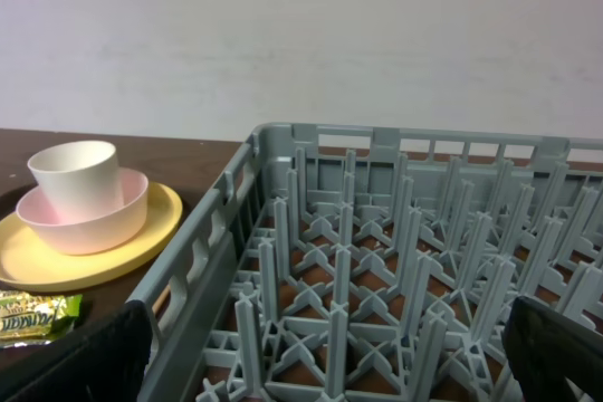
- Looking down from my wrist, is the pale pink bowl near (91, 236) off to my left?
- Yes.
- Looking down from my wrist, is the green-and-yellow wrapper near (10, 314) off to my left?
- Yes.
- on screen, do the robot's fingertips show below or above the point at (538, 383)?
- In the camera image, the robot's fingertips are above the point at (538, 383).
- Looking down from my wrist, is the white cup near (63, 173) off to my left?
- Yes.
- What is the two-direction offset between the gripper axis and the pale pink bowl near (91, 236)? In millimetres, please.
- It's 220 millimetres left and 102 millimetres down.
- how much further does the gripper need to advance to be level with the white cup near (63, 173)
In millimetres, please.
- 227 millimetres from the fingertips.
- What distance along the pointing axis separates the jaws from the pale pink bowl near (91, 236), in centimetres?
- That'd be 22.2 centimetres.
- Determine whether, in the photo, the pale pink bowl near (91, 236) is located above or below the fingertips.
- The pale pink bowl near (91, 236) appears above the fingertips in the photo.
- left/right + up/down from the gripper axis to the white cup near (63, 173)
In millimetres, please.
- Go 232 millimetres left and 41 millimetres down.
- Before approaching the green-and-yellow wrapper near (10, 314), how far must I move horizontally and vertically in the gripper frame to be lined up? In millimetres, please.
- Shift 248 millimetres left and 131 millimetres down.
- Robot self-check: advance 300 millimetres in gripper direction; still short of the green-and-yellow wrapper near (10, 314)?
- No.
